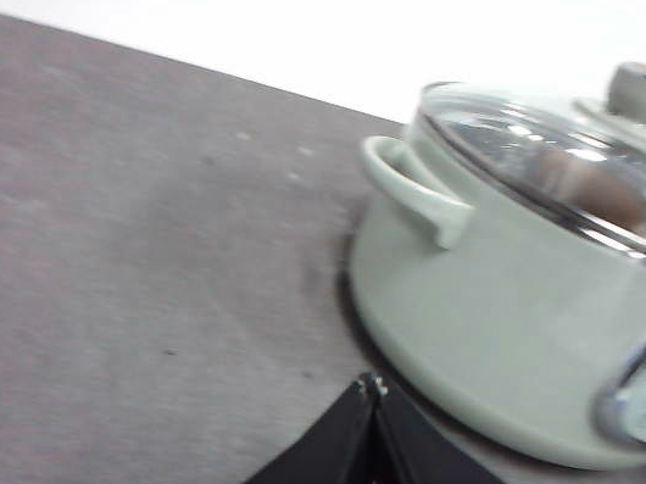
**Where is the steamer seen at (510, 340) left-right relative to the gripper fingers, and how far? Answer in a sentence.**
The horizontal offset in the image from the tool tip to the steamer seen at (510, 340) is 6.4 centimetres right.

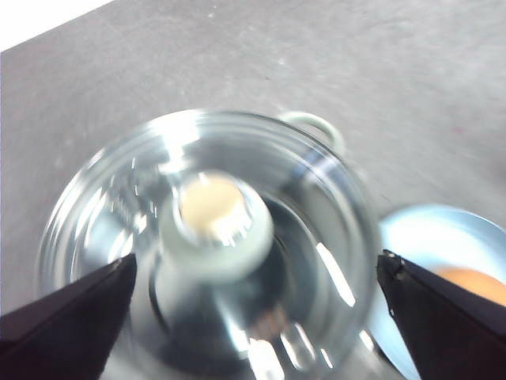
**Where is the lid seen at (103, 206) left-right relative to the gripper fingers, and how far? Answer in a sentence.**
The horizontal offset in the image from the tool tip to the lid seen at (103, 206) is 12.1 centimetres left.

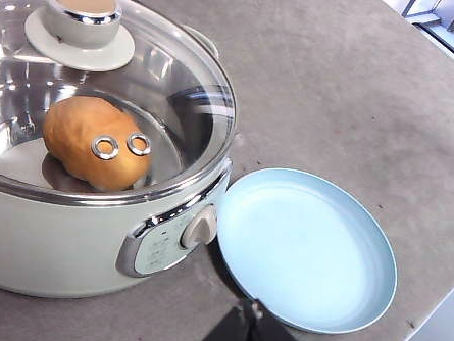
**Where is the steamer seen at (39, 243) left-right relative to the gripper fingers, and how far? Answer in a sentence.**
The horizontal offset in the image from the tool tip to the steamer seen at (39, 243) is 13.3 centimetres left.

